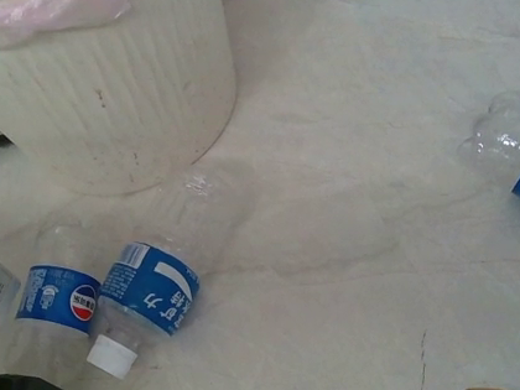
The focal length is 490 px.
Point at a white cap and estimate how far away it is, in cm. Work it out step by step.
Pixel: (108, 354)
Edges: (93, 347), (130, 367)
Size in the image = √((130 - 93)² + (367 - 347)²) = 42 px
True size ≈ 2.9 cm
Distance = focal length · true size / size in the image = 490 · 2.9 / 42 = 33.8 cm
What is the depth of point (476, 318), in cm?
32.2
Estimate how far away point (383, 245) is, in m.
0.363
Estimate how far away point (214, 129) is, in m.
0.437
